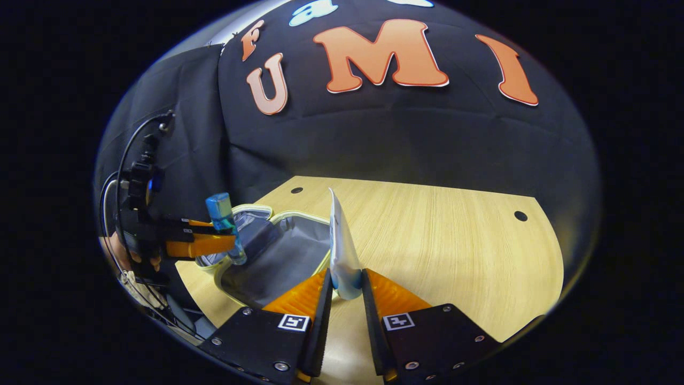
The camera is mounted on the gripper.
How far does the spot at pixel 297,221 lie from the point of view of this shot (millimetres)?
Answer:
Approximately 429 millimeters.
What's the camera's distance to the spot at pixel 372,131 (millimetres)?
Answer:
Roughly 490 millimeters from the viewpoint.
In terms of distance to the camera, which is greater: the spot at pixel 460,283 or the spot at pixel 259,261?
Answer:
My answer is the spot at pixel 259,261.
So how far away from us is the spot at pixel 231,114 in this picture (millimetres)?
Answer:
Roughly 694 millimeters.
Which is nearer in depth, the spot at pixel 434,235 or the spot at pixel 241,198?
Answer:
The spot at pixel 434,235, by the look of it.
